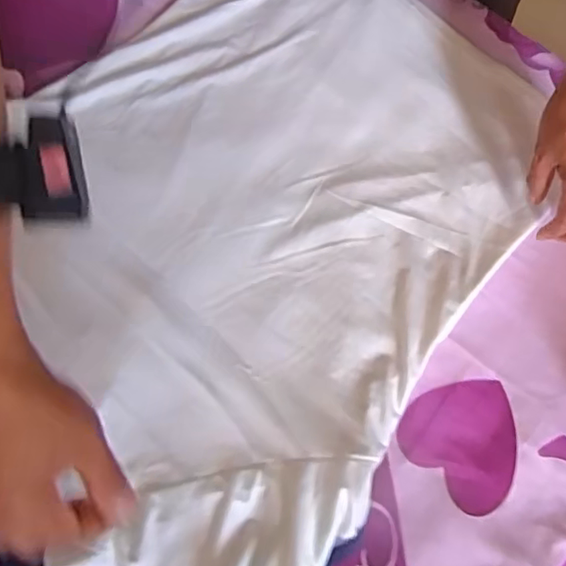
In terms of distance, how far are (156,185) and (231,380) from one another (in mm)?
218

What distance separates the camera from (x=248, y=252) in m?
0.574

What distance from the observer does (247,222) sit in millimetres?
577

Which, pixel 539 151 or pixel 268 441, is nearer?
pixel 539 151

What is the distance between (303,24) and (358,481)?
0.475 meters

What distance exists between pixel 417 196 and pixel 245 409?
26.5 cm

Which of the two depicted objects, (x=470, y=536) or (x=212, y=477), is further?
(x=212, y=477)

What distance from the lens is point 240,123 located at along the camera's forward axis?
59.5 cm

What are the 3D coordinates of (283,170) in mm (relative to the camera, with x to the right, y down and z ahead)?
(2, -125, 580)

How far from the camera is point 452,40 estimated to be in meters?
0.541

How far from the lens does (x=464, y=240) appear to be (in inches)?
20.47

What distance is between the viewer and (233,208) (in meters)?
0.581

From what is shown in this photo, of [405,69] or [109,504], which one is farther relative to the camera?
[405,69]

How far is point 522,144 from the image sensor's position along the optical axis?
0.509 m

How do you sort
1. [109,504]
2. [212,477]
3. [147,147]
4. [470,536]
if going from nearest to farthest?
[109,504] < [470,536] < [212,477] < [147,147]

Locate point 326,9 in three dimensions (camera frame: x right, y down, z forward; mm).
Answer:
(48, -317, 574)

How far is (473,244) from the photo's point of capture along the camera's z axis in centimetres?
51.6

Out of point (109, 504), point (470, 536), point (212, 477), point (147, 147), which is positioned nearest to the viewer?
point (109, 504)

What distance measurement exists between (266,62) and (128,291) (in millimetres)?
284

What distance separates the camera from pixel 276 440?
523 mm

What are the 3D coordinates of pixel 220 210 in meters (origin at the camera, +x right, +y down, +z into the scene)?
(-0.062, -0.082, 0.582)

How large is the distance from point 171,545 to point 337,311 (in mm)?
236

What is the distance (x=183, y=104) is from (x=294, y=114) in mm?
125
